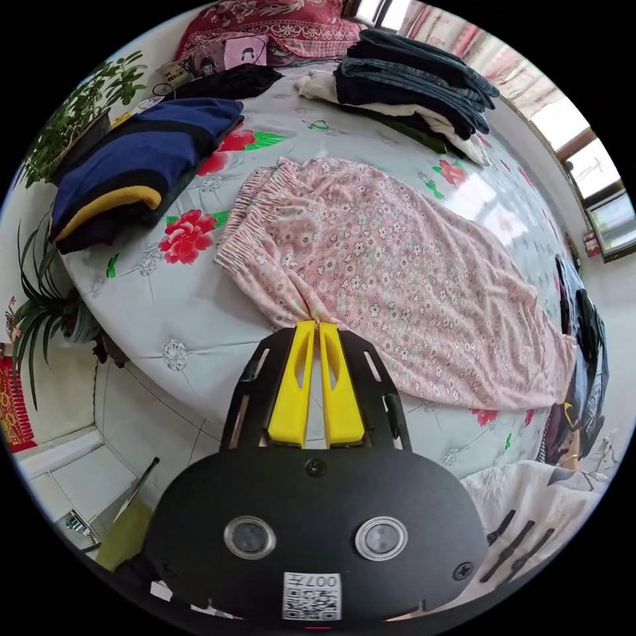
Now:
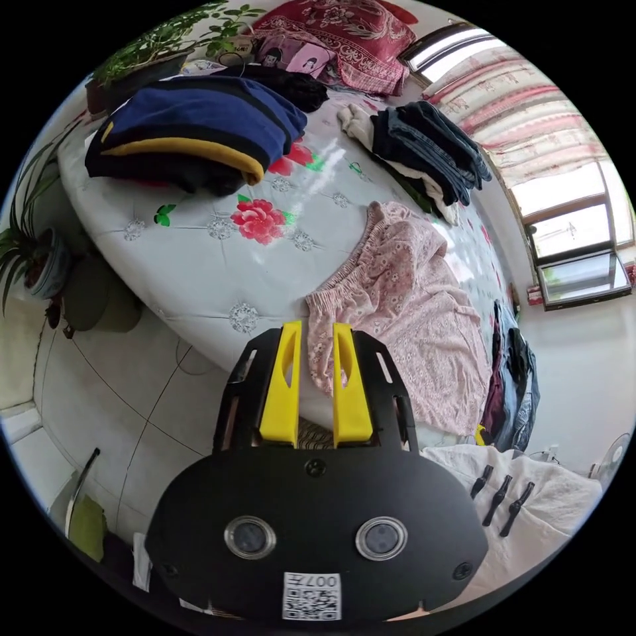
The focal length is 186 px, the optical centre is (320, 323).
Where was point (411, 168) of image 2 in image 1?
[395, 105]
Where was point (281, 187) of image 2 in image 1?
[212, 186]
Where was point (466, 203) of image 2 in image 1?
[486, 130]
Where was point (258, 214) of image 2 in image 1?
[185, 230]
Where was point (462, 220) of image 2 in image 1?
[493, 161]
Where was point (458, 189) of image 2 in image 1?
[467, 114]
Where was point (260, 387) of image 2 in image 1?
on the gripper
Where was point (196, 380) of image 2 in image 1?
hidden
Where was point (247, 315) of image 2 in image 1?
[177, 352]
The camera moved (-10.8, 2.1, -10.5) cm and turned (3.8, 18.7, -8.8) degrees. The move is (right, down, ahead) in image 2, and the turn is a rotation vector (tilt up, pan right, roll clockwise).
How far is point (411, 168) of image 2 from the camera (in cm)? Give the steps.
Same point in image 1: (395, 105)
Lens distortion: too large to triangulate
Estimated depth: about 38.5 cm
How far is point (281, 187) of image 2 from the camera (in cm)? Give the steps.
Same point in image 1: (212, 186)
Lens distortion: too large to triangulate
Estimated depth: about 25.0 cm
